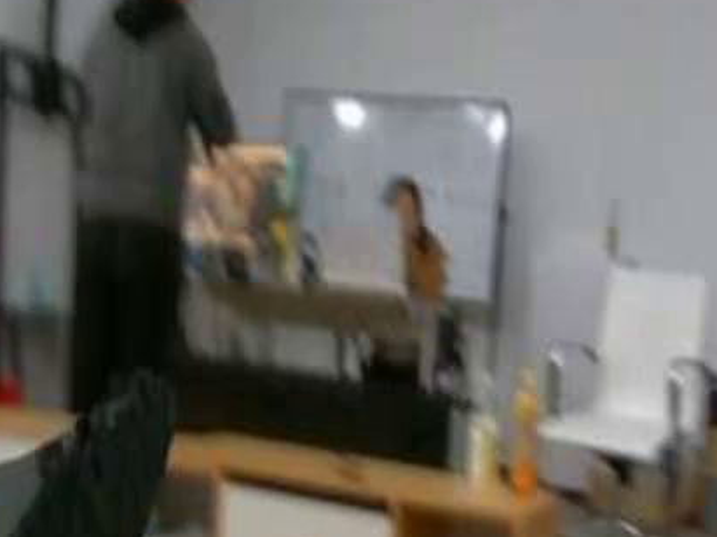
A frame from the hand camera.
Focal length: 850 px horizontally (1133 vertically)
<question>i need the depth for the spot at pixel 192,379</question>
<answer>Looks like 239 centimeters.</answer>
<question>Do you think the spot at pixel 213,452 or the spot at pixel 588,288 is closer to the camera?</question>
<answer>I'd say the spot at pixel 213,452.</answer>
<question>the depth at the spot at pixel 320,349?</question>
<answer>The depth is 428 centimeters.</answer>
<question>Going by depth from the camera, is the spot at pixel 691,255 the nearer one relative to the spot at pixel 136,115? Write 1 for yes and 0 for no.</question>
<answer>0</answer>
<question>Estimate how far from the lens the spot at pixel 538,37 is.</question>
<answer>Depth: 497 centimeters.</answer>
